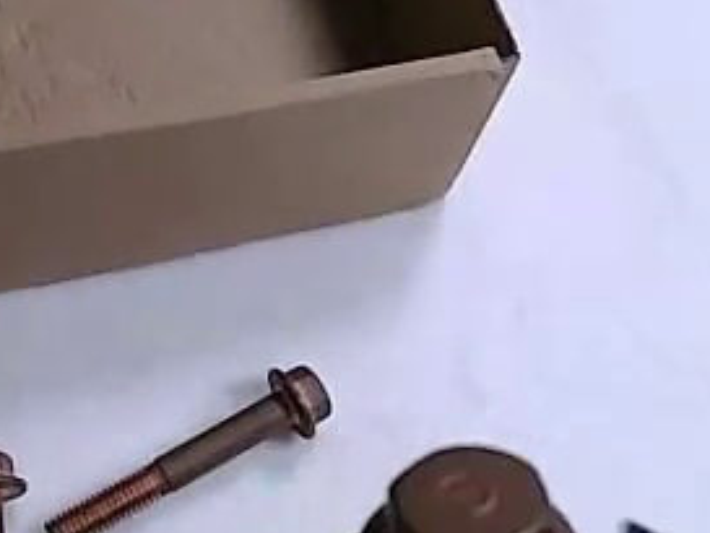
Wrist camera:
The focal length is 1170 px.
1. which of the spot at (188, 120) and the spot at (407, 417) does the camera see from farther away
spot at (407, 417)
2. What's nearer the camera in this picture, the spot at (289, 365) or the spot at (446, 508)?
spot at (446, 508)
3. Give me the depth of the spot at (55, 367). [inches] Leave out the unit.
12.3
